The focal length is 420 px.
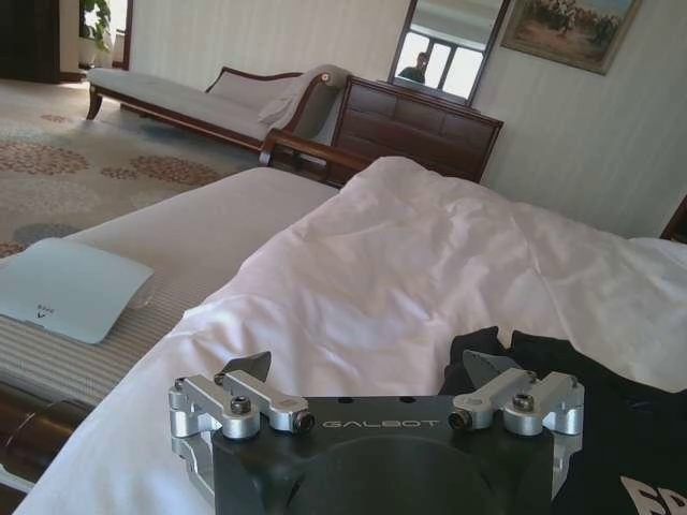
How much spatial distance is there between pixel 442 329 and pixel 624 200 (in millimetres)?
3600

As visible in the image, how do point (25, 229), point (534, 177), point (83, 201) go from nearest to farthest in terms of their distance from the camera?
point (25, 229), point (83, 201), point (534, 177)

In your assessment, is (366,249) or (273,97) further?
(273,97)

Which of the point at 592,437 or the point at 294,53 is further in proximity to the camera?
the point at 294,53

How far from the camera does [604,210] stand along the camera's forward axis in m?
3.455

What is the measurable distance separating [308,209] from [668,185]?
10.754 feet

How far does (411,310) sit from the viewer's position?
23.14 inches

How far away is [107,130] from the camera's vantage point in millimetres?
3198

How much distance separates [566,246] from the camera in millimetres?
1173

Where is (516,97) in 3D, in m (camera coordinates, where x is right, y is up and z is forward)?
(1.345, 1.309, 3.304)

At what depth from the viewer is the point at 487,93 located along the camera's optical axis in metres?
3.336

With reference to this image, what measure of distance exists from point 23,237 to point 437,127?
253.2 centimetres

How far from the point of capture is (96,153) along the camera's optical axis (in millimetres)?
2675

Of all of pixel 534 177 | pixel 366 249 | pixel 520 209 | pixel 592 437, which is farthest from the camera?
pixel 534 177

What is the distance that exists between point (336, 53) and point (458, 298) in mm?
3334

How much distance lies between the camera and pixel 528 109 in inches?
130.54

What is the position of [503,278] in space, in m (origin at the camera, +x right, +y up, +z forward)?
(0.294, -0.027, 0.785)

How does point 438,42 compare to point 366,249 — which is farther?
point 438,42

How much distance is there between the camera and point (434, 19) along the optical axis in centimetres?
320.2

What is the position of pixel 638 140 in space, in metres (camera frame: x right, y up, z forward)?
(2.251, 0.953, 3.229)

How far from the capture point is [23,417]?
327 millimetres

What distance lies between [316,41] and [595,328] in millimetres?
3435

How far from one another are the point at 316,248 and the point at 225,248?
1.486 feet
